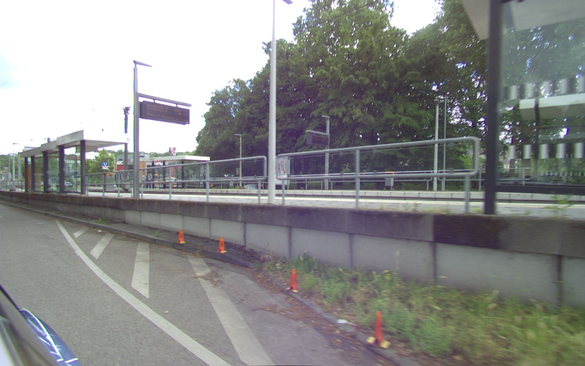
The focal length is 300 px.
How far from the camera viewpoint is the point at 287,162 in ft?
65.0

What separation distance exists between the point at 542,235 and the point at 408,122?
21.6 meters

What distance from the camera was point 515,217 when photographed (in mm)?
3207

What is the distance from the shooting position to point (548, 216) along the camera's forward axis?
10.0ft

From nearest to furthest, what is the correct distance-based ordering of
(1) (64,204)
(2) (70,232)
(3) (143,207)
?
(3) (143,207), (2) (70,232), (1) (64,204)

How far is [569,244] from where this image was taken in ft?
9.67

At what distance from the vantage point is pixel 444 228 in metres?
3.61

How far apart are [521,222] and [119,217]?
10.9 meters

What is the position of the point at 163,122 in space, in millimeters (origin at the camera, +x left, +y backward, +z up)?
(4305, -10512, 1999)

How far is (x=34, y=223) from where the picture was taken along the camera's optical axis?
1258 centimetres

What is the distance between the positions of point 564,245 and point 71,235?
11.3 m

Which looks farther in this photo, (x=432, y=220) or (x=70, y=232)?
(x=70, y=232)

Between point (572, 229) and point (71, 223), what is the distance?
14.5 m

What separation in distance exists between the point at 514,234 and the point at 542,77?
5.24 feet

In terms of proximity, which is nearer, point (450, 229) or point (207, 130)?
point (450, 229)

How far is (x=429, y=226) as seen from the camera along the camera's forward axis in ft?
12.4

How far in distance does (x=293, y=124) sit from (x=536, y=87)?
86.3 feet

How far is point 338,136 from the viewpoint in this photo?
1053 inches

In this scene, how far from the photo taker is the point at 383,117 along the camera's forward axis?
23616mm

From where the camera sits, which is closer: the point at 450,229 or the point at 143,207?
the point at 450,229

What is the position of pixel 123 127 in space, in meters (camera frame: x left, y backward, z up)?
(12.79, -23.63, 4.14)

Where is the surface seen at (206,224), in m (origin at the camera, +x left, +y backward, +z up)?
(1.86, -6.95, -0.95)

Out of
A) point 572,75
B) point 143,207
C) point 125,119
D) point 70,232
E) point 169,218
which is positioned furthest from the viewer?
point 125,119
